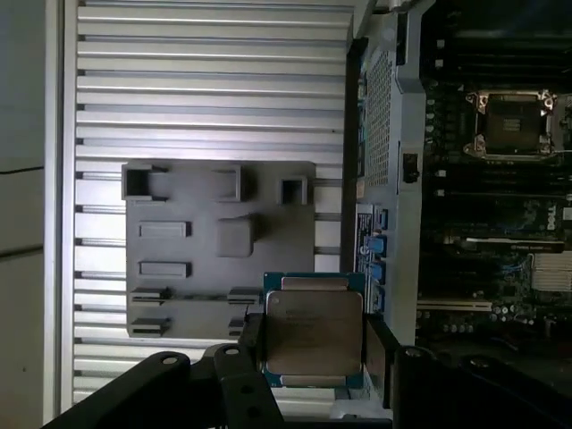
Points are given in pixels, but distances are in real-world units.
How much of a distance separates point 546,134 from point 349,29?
239 millimetres

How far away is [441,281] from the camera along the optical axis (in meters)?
0.388

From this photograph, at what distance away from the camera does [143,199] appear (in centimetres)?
36.9

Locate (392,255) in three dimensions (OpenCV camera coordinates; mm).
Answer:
(74, 25, 246)

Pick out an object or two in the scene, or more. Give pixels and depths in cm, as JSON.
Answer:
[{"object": "cpu", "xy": [313, 325], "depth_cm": 15.7}, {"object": "socket", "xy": [514, 122], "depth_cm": 38.0}]

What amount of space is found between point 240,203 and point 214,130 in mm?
90

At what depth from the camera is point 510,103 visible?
37.9 centimetres

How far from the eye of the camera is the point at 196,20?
40.3 cm

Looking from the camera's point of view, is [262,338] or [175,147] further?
[175,147]

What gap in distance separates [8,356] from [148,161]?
1380 millimetres

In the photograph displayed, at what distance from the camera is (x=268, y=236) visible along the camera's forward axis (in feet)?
1.331

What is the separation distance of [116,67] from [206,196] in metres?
0.184

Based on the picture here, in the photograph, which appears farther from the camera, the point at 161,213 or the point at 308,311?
the point at 161,213

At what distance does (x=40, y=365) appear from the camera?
130.1 centimetres

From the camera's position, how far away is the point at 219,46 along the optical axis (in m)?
0.404

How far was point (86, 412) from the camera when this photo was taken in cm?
7.7

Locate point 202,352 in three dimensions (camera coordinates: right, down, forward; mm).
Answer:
(-101, 160, 420)

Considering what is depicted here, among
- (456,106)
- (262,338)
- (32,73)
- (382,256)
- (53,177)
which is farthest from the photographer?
(32,73)
